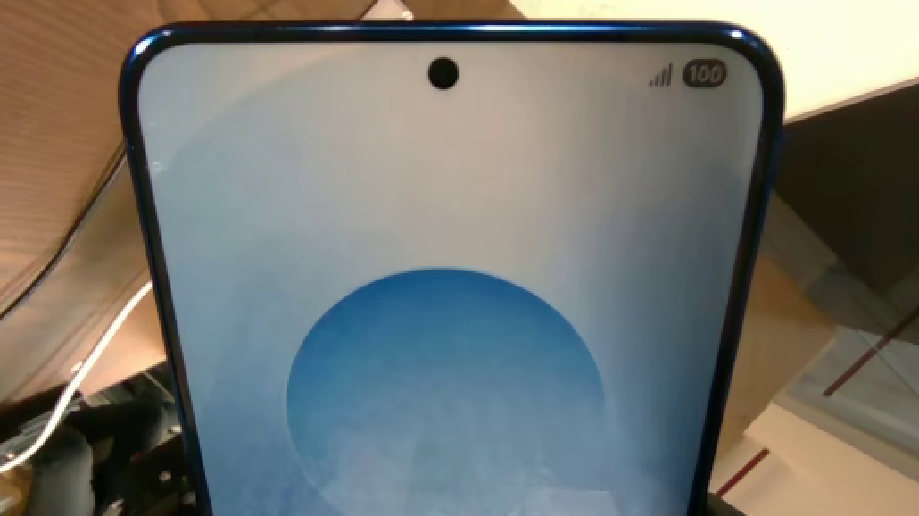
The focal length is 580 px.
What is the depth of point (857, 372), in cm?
277.5
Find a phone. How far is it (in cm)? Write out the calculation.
Location: (452, 199)
Edges: (165, 330), (737, 330)
Span in the image = 737 - 165 = 572 px
Real span ≈ 7.6 cm
Distance from the camera = focal length · real span / span in the image = 580 · 7.6 / 572 = 7.7 cm
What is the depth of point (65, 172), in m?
0.328
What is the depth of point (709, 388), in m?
0.079
